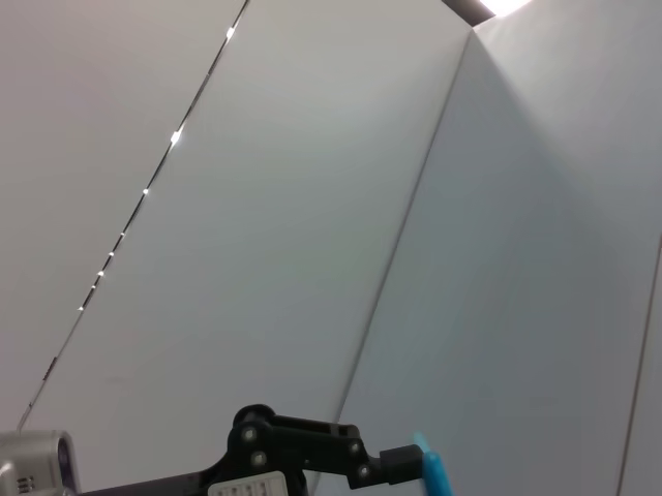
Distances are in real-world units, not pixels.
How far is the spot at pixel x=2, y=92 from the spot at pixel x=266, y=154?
Approximately 32.1 cm
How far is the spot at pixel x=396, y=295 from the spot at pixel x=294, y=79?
Approximately 34.3 cm
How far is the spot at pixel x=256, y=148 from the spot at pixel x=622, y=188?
Approximately 46.1 cm
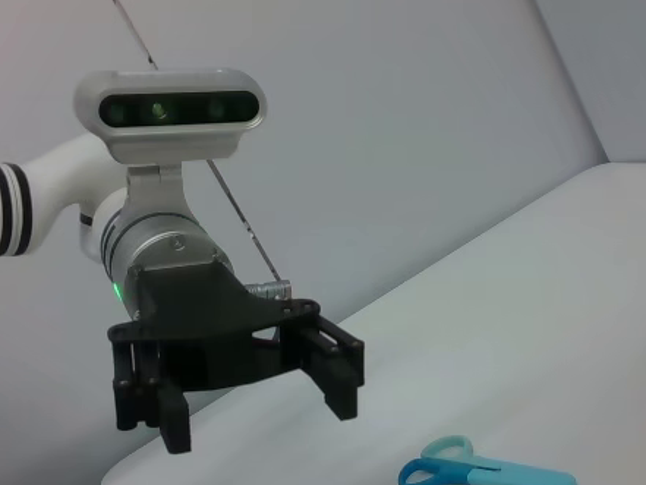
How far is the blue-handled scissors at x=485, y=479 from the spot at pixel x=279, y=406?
Approximately 30.9 cm
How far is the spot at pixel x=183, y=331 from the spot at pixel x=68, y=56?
Approximately 49.4 cm
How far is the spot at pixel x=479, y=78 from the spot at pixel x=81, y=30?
Approximately 38.6 cm
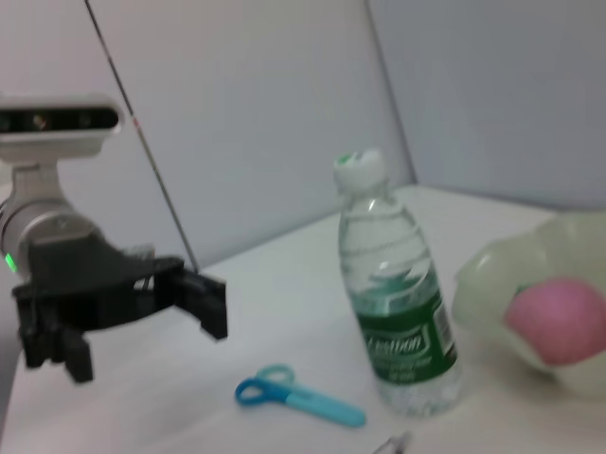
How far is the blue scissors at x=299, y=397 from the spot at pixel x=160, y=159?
Approximately 45.7 cm
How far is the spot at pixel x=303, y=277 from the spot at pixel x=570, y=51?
Approximately 35.9 cm
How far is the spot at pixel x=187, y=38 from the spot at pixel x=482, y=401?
Approximately 58.8 cm
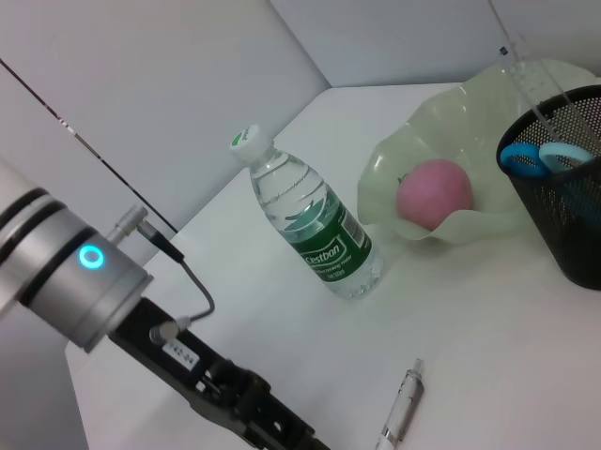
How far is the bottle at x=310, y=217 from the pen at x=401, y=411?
Approximately 16.6 cm
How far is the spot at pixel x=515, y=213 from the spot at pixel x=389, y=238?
Approximately 14.9 cm
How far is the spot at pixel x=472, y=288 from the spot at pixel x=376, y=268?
Approximately 9.6 cm
